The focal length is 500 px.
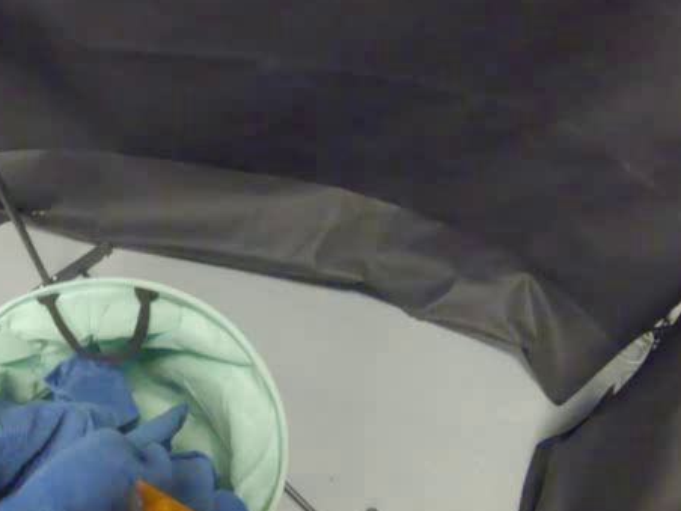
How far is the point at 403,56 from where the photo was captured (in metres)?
0.656

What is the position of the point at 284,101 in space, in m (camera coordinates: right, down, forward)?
(-0.071, -0.277, 0.747)

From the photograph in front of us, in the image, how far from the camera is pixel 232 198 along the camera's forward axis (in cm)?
98.2

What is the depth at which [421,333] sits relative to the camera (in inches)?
49.20

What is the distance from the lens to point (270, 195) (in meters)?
0.998

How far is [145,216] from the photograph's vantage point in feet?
3.111

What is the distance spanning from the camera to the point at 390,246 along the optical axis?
1140mm

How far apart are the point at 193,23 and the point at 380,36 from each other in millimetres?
265

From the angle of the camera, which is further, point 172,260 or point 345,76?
point 172,260

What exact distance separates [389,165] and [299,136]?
0.173m

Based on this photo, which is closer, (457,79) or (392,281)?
(457,79)

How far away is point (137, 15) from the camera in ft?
1.911

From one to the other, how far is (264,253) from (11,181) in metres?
0.583

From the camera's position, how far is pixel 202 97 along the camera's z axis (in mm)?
736

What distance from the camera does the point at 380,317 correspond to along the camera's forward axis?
1.226 metres

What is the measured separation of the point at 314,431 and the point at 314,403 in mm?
72

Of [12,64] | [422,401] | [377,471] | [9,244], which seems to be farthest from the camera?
[422,401]

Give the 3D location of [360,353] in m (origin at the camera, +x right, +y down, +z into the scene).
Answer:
(0.057, 0.256, 1.146)

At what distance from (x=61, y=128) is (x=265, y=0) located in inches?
19.73

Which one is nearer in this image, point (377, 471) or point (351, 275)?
point (377, 471)

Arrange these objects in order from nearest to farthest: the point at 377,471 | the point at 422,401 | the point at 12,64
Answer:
1. the point at 12,64
2. the point at 377,471
3. the point at 422,401

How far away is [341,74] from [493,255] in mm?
623

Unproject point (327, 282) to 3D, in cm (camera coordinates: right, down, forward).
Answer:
(-3.2, 7.5, 120.3)
